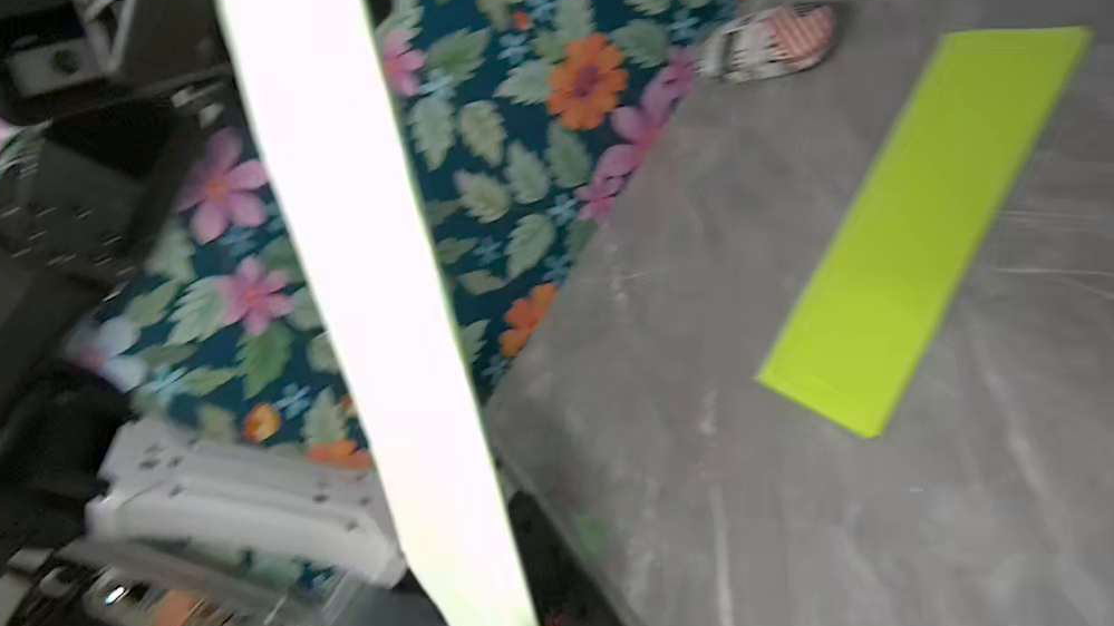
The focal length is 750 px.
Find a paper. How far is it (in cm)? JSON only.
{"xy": [856, 334], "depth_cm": 52.0}
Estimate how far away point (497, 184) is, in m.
0.854
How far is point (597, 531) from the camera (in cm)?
61.1
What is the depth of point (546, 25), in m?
0.828
